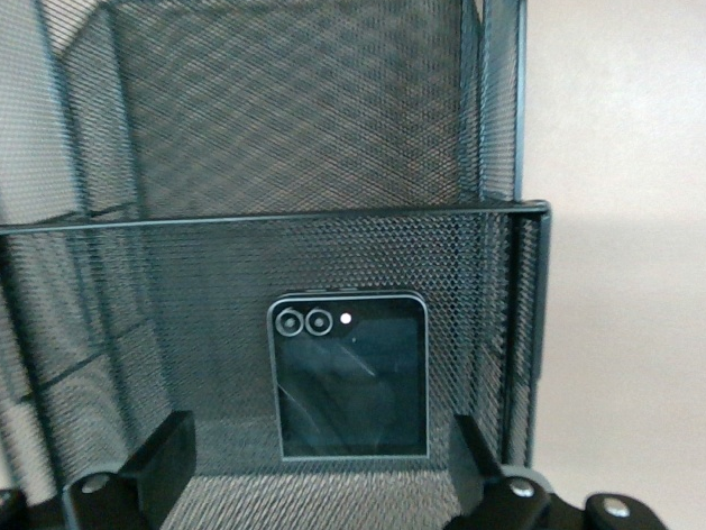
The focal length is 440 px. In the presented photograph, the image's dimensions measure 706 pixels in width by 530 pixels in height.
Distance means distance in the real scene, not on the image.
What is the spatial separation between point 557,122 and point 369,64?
0.141 meters

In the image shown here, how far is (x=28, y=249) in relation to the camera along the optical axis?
202 millimetres

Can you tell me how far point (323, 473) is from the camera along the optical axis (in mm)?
316

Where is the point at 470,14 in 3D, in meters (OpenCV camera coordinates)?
(0.080, -0.171, 0.293)

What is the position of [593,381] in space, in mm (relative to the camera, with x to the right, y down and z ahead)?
(200, 97, 357)

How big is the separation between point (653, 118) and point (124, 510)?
37.9 cm

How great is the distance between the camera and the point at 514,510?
9.7 centimetres

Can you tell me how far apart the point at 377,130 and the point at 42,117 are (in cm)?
24.5

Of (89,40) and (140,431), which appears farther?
(140,431)

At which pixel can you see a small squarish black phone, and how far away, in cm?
[350, 377], 20.7 cm

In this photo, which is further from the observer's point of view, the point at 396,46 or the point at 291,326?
the point at 396,46

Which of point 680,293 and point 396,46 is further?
point 680,293

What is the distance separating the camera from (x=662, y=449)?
37.0 centimetres

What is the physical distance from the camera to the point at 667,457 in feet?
1.220

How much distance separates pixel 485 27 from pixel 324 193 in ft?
0.488

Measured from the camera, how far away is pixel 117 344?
0.290 metres

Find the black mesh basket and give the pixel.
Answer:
(331, 164)

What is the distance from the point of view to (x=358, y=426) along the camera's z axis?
0.213 meters

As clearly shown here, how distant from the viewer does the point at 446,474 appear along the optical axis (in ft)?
1.013
